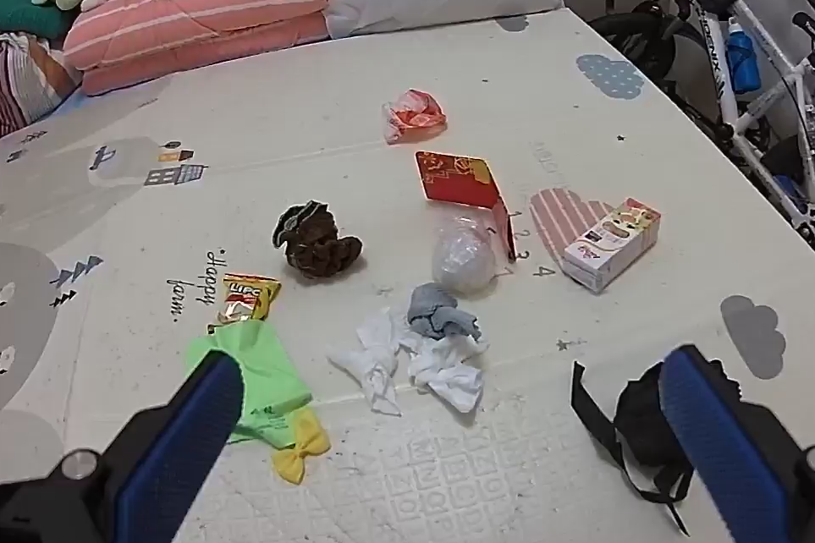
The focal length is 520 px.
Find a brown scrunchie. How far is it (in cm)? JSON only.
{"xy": [317, 241], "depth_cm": 54.4}
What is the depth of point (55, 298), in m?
0.530
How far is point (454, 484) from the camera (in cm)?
40.1
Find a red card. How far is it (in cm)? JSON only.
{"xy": [461, 179], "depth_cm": 60.6}
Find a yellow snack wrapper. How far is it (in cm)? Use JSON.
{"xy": [247, 298], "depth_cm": 51.8}
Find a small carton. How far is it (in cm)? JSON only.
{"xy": [614, 245], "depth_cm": 53.9}
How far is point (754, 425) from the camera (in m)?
0.073
